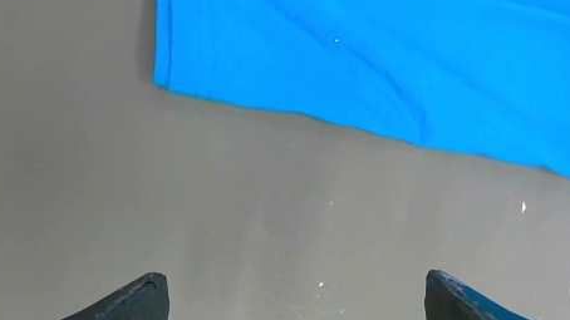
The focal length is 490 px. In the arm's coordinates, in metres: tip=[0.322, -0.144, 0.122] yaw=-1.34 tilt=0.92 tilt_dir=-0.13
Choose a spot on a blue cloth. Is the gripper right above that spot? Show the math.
Blue cloth: pixel (506, 39)
Spot straight below the gripper: (208, 254)
Error right in the image ≈ 0.184 m
Error up in the image ≈ 0.126 m
Image right, in the arm's axes = (cos(yaw), sin(yaw)) = (cos(-1.34), sin(-1.34)) = (0.229, -0.973)
Image up, in the arm's axes = (-sin(yaw), cos(yaw)) = (0.973, 0.229)
Move = error right * image right + error up * image up = 0.184 * (0.229, -0.973) + 0.126 * (0.973, 0.229) = (0.165, -0.150) m
Goal = tip + move = (0.322, -0.144) + (0.165, -0.150) = (0.487, -0.294) m
Length of the move = sqrt(0.165^2 + (-0.150)^2) = 0.223 m
Lined up (within 0.02 m)? 0.223 >= 0.02, so no
